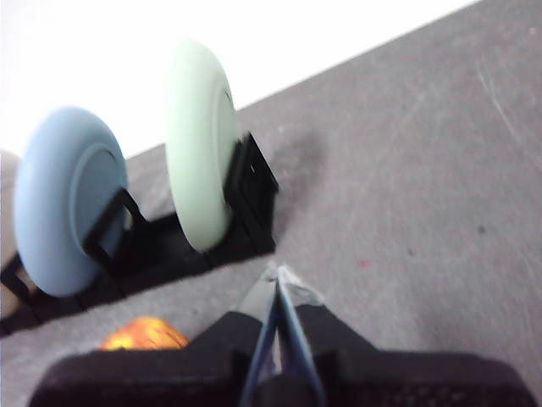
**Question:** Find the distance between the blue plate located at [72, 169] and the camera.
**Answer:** 35.6cm

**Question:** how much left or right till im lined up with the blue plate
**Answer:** Left: 19.0cm

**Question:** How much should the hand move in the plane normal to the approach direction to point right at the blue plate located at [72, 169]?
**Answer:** Left: 19.0cm, then down: 2.8cm

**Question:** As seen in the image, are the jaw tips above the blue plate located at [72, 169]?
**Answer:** No

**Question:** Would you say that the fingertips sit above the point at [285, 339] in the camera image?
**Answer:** Yes

